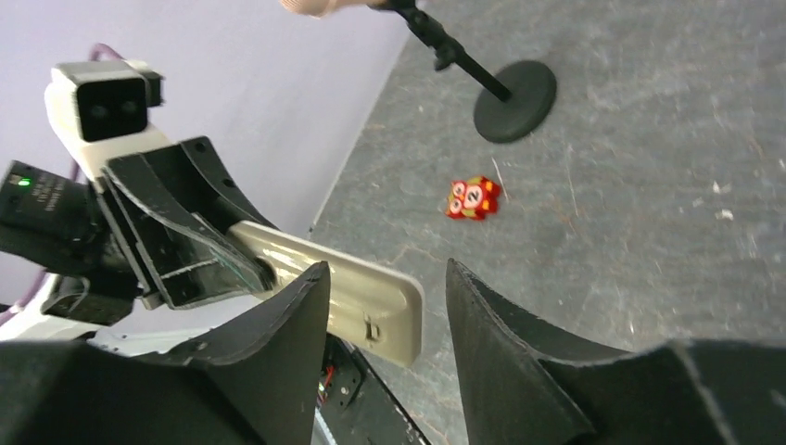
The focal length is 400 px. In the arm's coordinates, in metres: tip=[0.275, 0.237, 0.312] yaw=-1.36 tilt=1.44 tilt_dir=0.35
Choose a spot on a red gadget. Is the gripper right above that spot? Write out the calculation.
Red gadget: pixel (474, 197)
Where the gripper would land: (641, 361)
Offset right in the picture ≈ -0.130 m
Offset up in the picture ≈ 0.212 m
Picture right, in the arm's axes = (cos(yaw), sin(yaw)) = (cos(-1.36), sin(-1.36)) = (0.209, -0.978)
Picture up, in the arm's axes = (-sin(yaw), cos(yaw)) = (0.978, 0.209)
Move = offset right · picture right + offset up · picture up = -0.130 · (0.209, -0.978) + 0.212 · (0.978, 0.209) = (0.180, 0.171) m
Goal = tip + move = (0.275, 0.237) + (0.180, 0.171) = (0.455, 0.408) m
Distance to move = √(0.180² + 0.171²) = 0.248 m
Lined up (within 0.02 m)? 0.248 ≥ 0.02, so no
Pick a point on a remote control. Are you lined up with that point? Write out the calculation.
Remote control: pixel (345, 295)
Where the gripper would land: (641, 361)
Offset right in the picture ≈ -0.048 m
Offset up in the picture ≈ 0.006 m
Picture right, in the arm's axes = (cos(yaw), sin(yaw)) = (cos(-1.36), sin(-1.36)) = (0.209, -0.978)
Picture up, in the arm's axes = (-sin(yaw), cos(yaw)) = (0.978, 0.209)
Move = offset right · picture right + offset up · picture up = -0.048 · (0.209, -0.978) + 0.006 · (0.978, 0.209) = (-0.004, 0.048) m
Goal = tip + move = (0.275, 0.237) + (-0.004, 0.048) = (0.271, 0.285) m
Distance to move = √((-0.004)² + 0.048²) = 0.048 m
Lined up (within 0.02 m)? 0.048 ≥ 0.02, so no
